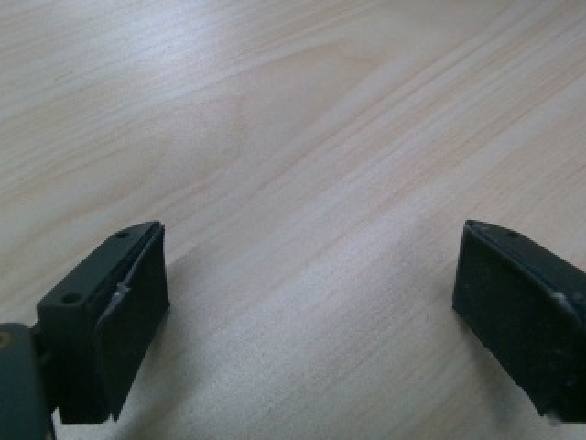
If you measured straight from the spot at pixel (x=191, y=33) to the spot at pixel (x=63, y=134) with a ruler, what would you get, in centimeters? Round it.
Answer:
6cm.
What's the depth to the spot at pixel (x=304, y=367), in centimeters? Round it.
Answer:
10cm.
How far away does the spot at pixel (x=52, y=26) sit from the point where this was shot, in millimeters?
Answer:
154mm.
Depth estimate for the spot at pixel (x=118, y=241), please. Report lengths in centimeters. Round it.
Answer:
8cm.
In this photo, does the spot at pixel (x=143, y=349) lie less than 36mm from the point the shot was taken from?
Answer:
Nope.
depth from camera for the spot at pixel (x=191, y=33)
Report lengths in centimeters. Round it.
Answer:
16cm.
